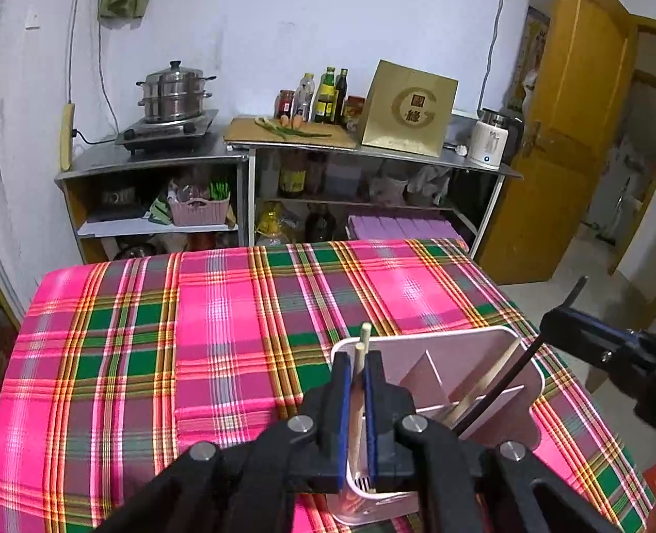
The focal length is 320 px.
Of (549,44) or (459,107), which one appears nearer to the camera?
(549,44)

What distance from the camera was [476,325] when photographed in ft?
1.373

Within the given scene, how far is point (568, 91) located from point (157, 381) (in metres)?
1.771

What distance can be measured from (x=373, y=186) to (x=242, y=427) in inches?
52.78

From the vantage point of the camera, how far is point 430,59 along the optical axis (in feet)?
4.039

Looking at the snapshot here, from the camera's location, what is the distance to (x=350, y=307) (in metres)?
0.426

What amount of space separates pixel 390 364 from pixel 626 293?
3110 mm

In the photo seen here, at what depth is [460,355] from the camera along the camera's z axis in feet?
0.745

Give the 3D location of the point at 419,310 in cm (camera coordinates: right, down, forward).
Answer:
(13.0, 6.2, 43.5)

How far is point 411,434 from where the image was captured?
2.78 inches

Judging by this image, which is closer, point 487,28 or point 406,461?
point 406,461

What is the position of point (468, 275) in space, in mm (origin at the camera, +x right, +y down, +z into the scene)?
(245, 15, 519)

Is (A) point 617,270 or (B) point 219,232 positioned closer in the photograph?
(B) point 219,232

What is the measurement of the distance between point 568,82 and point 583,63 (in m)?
0.175

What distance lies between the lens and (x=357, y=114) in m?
1.278

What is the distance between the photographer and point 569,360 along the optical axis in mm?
1269

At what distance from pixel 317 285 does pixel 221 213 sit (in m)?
0.738

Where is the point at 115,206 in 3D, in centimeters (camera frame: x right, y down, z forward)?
(-83.5, -23.9, 102.8)

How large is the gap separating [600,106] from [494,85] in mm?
633

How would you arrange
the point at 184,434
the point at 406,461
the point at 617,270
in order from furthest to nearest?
the point at 617,270, the point at 184,434, the point at 406,461

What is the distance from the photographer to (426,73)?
0.878m

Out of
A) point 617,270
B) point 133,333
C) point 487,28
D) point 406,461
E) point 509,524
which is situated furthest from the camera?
point 617,270

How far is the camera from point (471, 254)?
1.402 meters
